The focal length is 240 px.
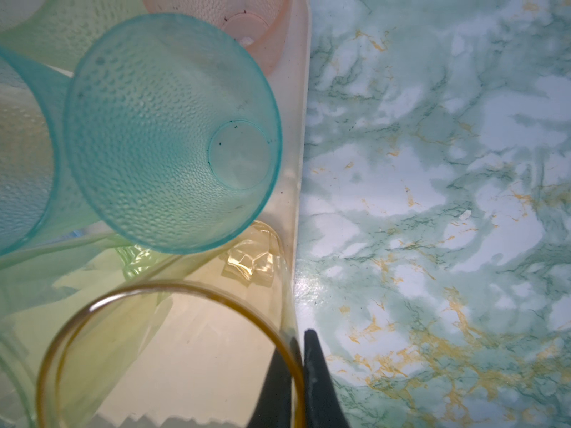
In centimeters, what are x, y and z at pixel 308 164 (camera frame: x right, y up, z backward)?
(2.1, 4.0, -20.4)

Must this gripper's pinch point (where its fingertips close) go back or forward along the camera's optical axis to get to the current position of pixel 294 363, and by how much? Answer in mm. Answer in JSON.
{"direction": "back", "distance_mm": 21}

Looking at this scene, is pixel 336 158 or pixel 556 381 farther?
pixel 556 381

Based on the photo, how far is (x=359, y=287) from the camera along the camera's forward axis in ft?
0.720

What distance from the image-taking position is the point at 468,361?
22.9 centimetres

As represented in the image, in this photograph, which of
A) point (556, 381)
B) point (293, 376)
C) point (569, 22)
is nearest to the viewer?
point (293, 376)

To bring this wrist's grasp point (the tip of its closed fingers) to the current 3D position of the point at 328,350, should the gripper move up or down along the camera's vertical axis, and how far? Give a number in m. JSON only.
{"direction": "down", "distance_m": 0.073}

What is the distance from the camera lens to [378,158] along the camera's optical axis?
200mm

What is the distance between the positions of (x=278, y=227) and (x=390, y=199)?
0.099 m

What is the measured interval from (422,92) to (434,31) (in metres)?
0.044

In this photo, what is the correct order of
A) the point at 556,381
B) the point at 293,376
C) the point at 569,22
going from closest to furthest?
the point at 293,376
the point at 569,22
the point at 556,381

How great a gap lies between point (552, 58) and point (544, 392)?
0.962ft

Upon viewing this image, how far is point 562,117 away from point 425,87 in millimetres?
120

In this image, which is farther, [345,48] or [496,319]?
[496,319]

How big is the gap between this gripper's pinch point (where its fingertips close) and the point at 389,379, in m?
0.198

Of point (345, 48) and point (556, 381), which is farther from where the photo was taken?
point (556, 381)

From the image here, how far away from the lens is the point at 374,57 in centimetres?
18.7

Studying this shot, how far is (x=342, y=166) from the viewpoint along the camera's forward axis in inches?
7.95

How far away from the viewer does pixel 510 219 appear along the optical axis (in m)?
0.206

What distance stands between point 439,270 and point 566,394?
18.7cm

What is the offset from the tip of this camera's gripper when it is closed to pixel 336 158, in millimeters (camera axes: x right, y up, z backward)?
(42, 93, -105)

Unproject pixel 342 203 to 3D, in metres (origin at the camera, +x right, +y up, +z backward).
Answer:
(0.050, 0.009, -0.207)

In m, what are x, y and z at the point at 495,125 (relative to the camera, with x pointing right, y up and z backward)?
(0.176, 0.070, -0.193)

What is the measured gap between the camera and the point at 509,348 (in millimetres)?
227

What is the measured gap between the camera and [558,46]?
7.16 inches

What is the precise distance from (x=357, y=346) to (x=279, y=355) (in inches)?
7.16

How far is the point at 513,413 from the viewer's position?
238 mm
